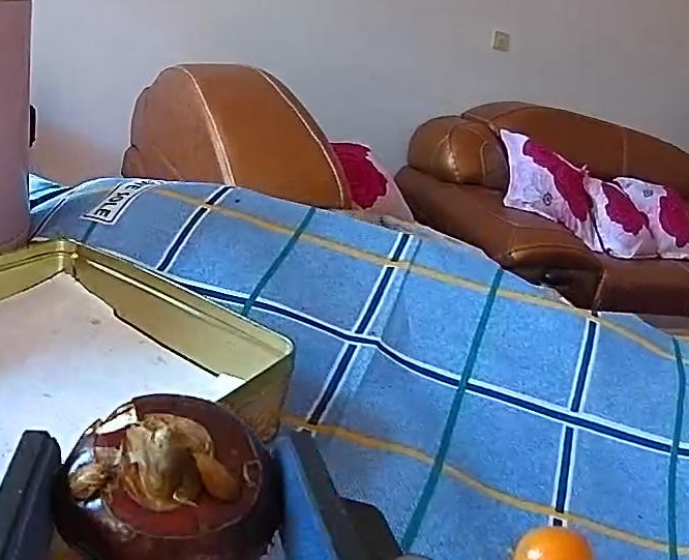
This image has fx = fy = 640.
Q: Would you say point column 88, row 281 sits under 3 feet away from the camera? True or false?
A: true
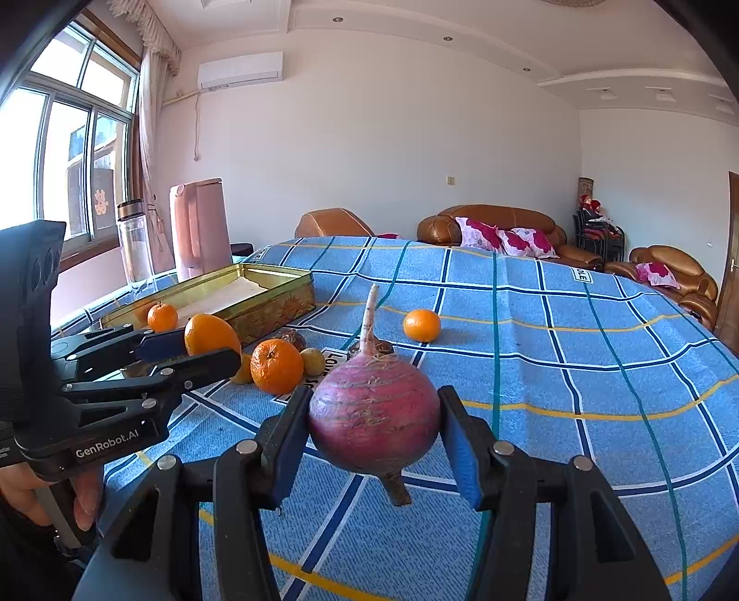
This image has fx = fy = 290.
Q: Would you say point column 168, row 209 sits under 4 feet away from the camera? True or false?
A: false
